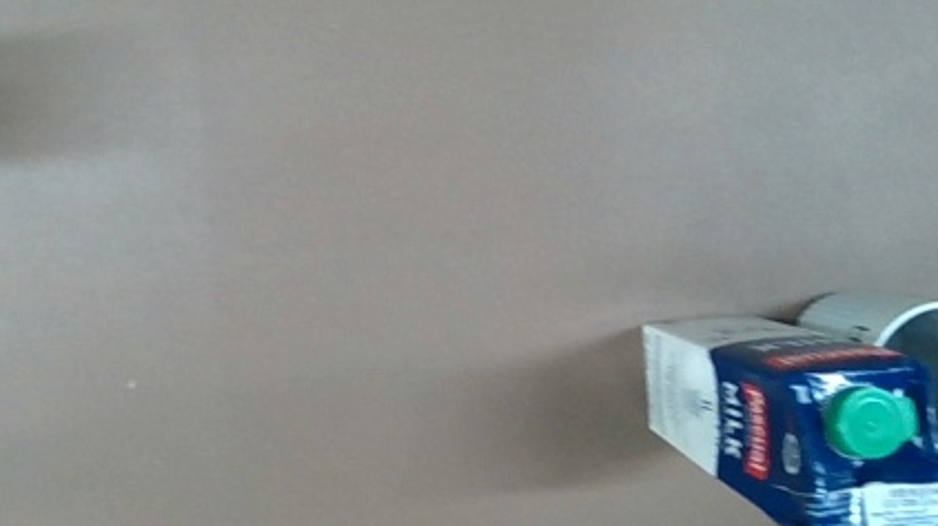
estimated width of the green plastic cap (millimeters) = 40
